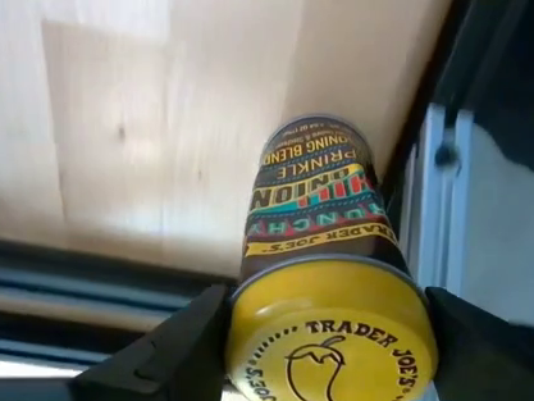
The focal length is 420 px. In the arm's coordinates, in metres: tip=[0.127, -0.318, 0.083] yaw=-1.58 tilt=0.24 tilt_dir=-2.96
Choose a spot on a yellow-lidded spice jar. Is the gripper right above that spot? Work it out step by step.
Yellow-lidded spice jar: pixel (314, 231)
Where the gripper would land: (315, 307)
Gap right in the picture ≈ 0.000 m
Gap up in the picture ≈ 0.020 m
Picture right, in the arm's axes = (cos(yaw), sin(yaw)) = (cos(-1.58), sin(-1.58)) = (-0.009, -1.000)
Picture up, in the arm's axes = (-sin(yaw), cos(yaw)) = (1.000, -0.009)
Move = gap right × picture right + gap up × picture up = 0.000 × (-0.009, -1.000) + 0.020 × (1.000, -0.009) = (0.020, 0.000) m
Goal = tip + move = (0.127, -0.318) + (0.020, 0.000) = (0.147, -0.318) m
Length of the move = √(0.020² + 0.000²) = 0.02000 m
Lined up (within 0.02 m)? 0.02000 ≥ 0.02, so no
